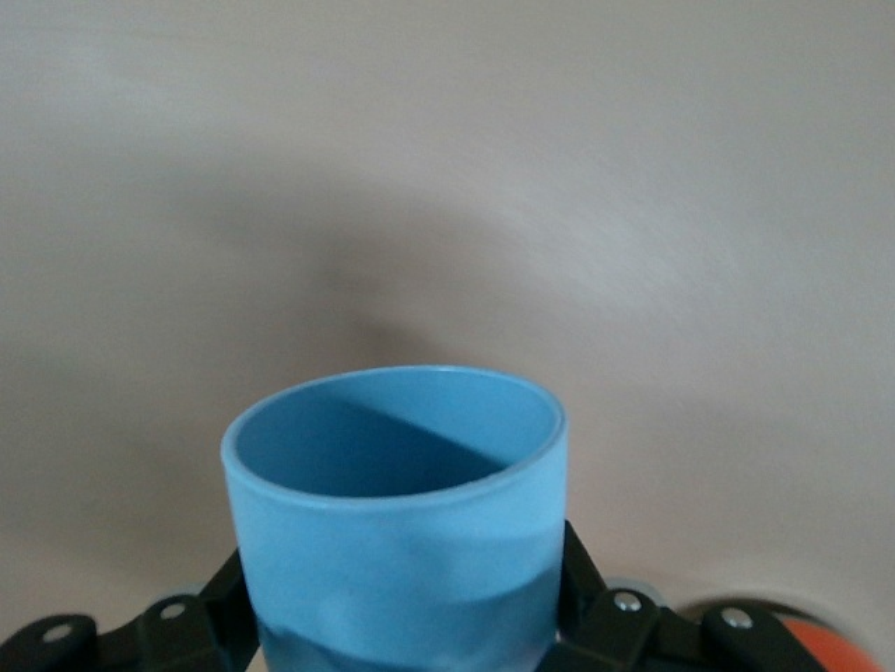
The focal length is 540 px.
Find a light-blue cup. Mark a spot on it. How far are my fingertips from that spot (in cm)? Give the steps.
Where the fingertips would meet: at (415, 535), depth ≈ 16.4 cm
Light-blue cup: at (437, 563), depth ≈ 10.0 cm
Ahead = object depth - fingertip depth = 10.0 - 16.4 = -6.4 cm
Right of the fingertips ≈ 0.8 cm
Down from the fingertips ≈ -1.8 cm
Total distance = sqrt(ahead^2 + right^2 + down^2) = sqrt((-6.4)^2 + 0.8^2 + (-1.8)^2) = 6.7 cm
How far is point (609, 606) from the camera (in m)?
0.107
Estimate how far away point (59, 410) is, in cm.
32.7
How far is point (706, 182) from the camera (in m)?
0.282
